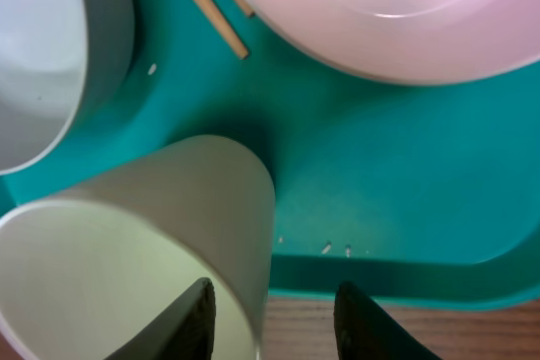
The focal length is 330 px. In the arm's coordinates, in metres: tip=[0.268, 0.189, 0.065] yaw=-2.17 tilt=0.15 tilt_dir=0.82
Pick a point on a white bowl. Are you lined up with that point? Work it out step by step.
White bowl: at (43, 45)
Spot straight below the gripper: (294, 193)
Error right in the picture: about -0.117 m
Error up in the picture: about 0.065 m
Picture right, in the arm's axes = (cos(yaw), sin(yaw)) = (cos(-2.17), sin(-2.17)) = (-0.564, -0.826)
Picture up, in the arm's axes = (-sin(yaw), cos(yaw)) = (0.826, -0.564)
Move = error right * picture right + error up * picture up = -0.117 * (-0.564, -0.826) + 0.065 * (0.826, -0.564) = (0.120, 0.060) m
Target = tip + move = (0.268, 0.189) + (0.120, 0.060) = (0.388, 0.249) m
Length of the move = sqrt(0.120^2 + 0.060^2) = 0.134 m
Lined up (within 0.02 m)? 0.134 >= 0.02, so no
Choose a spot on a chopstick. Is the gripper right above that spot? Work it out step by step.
Chopstick: at (243, 51)
Spot straight below the gripper: (294, 193)
Error right in the picture: about -0.024 m
Error up in the picture: about 0.064 m
Picture right, in the arm's axes = (cos(yaw), sin(yaw)) = (cos(-2.17), sin(-2.17)) = (-0.564, -0.826)
Picture up, in the arm's axes = (-sin(yaw), cos(yaw)) = (0.826, -0.564)
Move = error right * picture right + error up * picture up = -0.024 * (-0.564, -0.826) + 0.064 * (0.826, -0.564) = (0.066, -0.016) m
Target = tip + move = (0.268, 0.189) + (0.066, -0.016) = (0.334, 0.173) m
Length of the move = sqrt(0.066^2 + (-0.016)^2) = 0.068 m
Lined up (within 0.02 m)? 0.068 >= 0.02, so no
